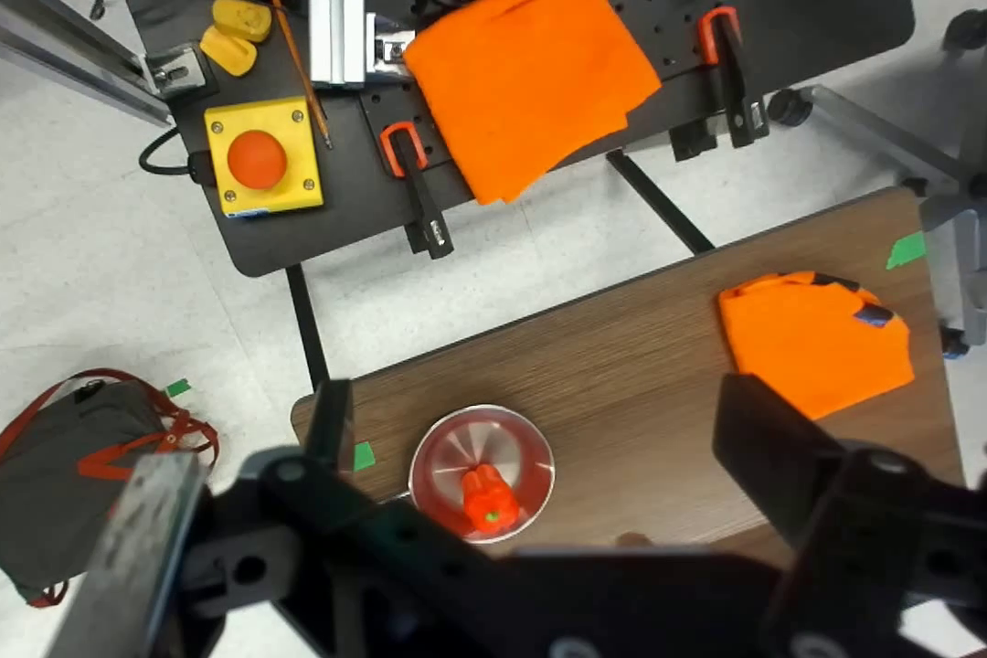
Prompt: Measured side to side, is the yellow stop-button box larger than 6 inches?
Options: No | Yes
Response: No

Prompt: What depth does the camera see the pepper at?
Options: 93.7 inches | 47.8 inches | 24.3 inches | 183.9 inches
Response: 24.3 inches

Prompt: How do the yellow stop-button box and the plate compare, which is closer to the camera?
Options: the plate | the yellow stop-button box
Response: the yellow stop-button box

Prompt: From this vantage point, how far off is the table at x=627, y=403?
Options: 90.5 inches | 48.9 inches | 26.4 inches
Response: 26.4 inches

Prompt: How much distance lies between the pepper at x=490, y=504 and the table, point to point?
Options: 6.9 inches | 4.5 inches
Response: 6.9 inches

